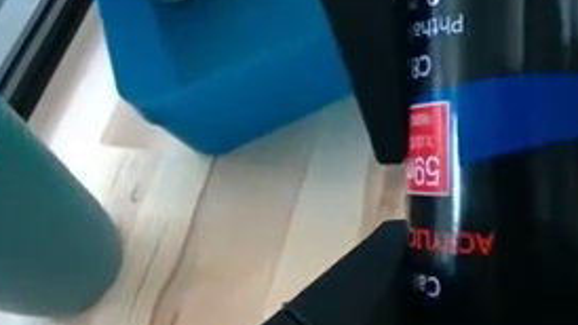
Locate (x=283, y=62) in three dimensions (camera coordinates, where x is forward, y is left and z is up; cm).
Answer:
(34.8, 0.1, 5.0)

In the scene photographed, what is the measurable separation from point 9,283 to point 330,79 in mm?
175

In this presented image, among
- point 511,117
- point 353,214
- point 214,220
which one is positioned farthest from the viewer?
point 214,220

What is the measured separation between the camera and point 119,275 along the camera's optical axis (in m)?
0.385

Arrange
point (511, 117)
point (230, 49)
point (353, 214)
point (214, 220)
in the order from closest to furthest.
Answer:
point (511, 117)
point (353, 214)
point (214, 220)
point (230, 49)

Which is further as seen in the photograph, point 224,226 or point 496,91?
point 224,226

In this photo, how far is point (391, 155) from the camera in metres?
0.092

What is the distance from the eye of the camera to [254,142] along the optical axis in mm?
400

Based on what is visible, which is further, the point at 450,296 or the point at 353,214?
the point at 353,214

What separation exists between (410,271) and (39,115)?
0.406 m

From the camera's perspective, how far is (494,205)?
80 mm

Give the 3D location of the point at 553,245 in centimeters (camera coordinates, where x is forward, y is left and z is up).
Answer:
(7.8, -3.1, -1.0)

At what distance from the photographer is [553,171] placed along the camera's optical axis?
0.256 ft

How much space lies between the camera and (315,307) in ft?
0.255

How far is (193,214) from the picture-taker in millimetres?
389

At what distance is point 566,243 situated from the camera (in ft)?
0.256

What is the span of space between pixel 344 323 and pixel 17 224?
0.258m

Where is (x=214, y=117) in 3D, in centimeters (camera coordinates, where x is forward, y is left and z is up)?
(36.8, 3.6, 2.4)

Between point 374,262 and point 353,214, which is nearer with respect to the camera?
point 374,262

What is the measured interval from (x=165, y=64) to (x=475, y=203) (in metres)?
0.385

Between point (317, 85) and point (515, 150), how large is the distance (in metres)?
0.298

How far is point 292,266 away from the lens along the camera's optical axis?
356mm

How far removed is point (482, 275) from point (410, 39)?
3.2cm
